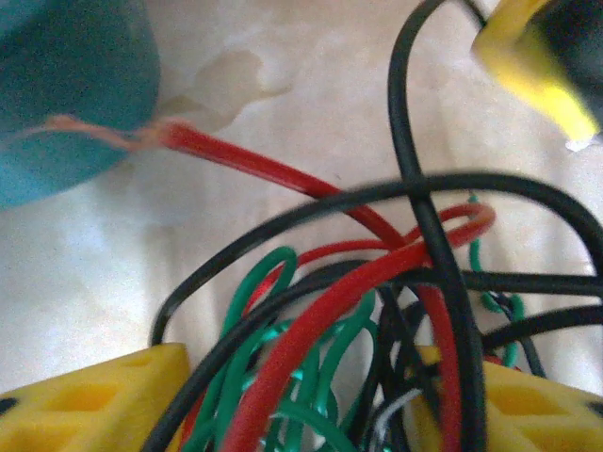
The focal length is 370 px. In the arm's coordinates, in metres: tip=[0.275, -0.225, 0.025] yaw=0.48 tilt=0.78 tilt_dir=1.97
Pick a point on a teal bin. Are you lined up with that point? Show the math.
Teal bin: pixel (80, 58)
Going straight down, the gripper lands at: (298, 364)
Error right in the picture ≈ -0.048 m
Error up in the picture ≈ 0.060 m
Picture right, in the arm's axes = (cos(yaw), sin(yaw)) = (cos(0.48), sin(0.48)) = (0.887, 0.462)
Picture up, in the arm's axes = (-sin(yaw), cos(yaw)) = (-0.462, 0.887)
Move = error right × picture right + error up × picture up = -0.048 × (0.887, 0.462) + 0.060 × (-0.462, 0.887) = (-0.070, 0.031) m
Target = tip + move = (0.275, -0.225) + (-0.070, 0.031) = (0.205, -0.194) m
Length of the move = √((-0.070)² + 0.031²) = 0.077 m
Lined up (within 0.02 m)? 0.077 ≥ 0.02, so no
